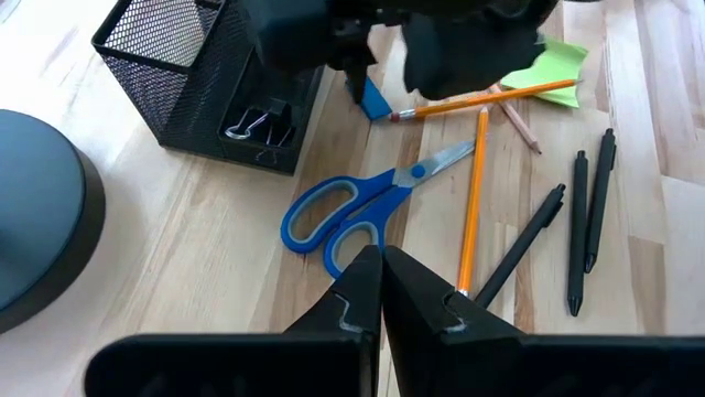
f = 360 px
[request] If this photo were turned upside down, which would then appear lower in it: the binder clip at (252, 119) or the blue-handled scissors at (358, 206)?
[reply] the binder clip
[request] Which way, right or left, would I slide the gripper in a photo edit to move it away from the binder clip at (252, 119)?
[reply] right
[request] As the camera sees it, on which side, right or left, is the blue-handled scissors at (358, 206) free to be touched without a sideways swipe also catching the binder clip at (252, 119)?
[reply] right
